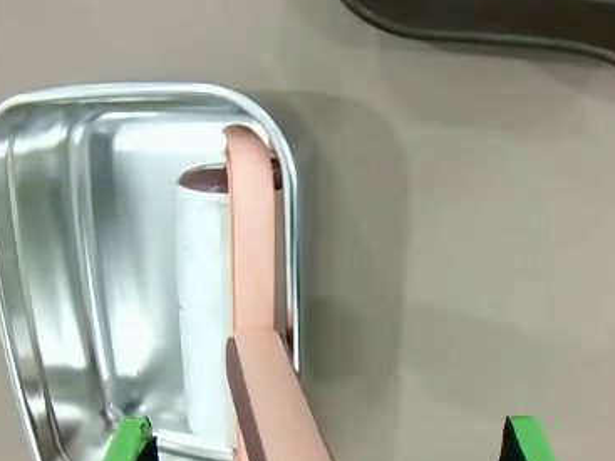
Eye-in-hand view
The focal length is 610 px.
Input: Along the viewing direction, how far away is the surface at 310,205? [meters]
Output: about 0.238 m
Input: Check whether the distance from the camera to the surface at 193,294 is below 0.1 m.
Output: no
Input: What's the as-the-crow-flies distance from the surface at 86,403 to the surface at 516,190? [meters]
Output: about 0.219 m
